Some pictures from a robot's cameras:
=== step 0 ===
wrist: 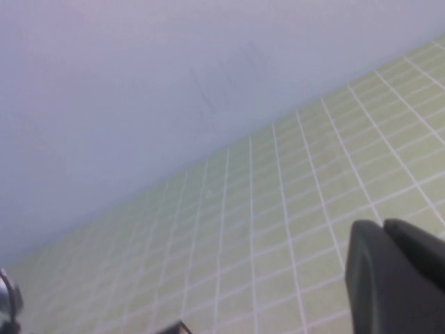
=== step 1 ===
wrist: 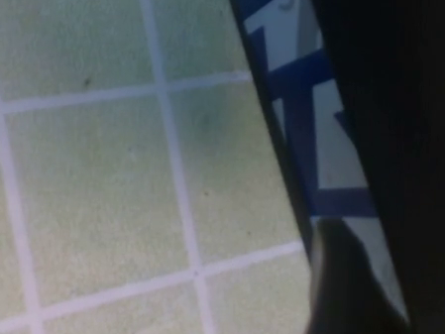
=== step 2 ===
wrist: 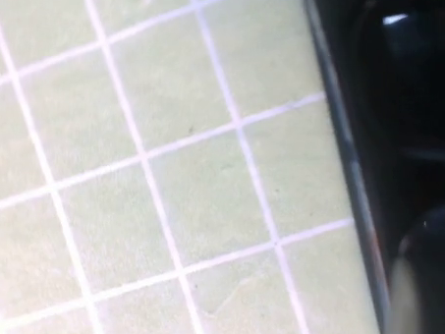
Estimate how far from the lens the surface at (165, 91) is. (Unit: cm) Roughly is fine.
23 centimetres
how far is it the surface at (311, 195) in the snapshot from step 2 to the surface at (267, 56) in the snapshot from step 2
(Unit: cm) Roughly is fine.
6 centimetres
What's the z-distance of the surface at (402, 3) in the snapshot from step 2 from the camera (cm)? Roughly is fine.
21 centimetres
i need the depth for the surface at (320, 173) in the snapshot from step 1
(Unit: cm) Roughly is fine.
15 centimetres
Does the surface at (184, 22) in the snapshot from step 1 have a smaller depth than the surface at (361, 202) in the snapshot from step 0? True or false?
True
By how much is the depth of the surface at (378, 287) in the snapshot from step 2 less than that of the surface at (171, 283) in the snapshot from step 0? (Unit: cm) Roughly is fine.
29 centimetres
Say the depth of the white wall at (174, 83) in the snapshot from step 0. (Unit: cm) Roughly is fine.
73 centimetres
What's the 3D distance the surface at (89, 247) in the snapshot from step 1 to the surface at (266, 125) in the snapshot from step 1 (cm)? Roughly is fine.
6 centimetres
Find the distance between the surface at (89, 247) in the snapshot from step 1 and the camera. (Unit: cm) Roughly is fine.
14 centimetres
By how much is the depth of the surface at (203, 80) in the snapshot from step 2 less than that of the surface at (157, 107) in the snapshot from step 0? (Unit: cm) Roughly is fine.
52 centimetres
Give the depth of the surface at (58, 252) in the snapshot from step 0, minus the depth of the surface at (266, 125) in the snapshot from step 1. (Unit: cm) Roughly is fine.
62 centimetres
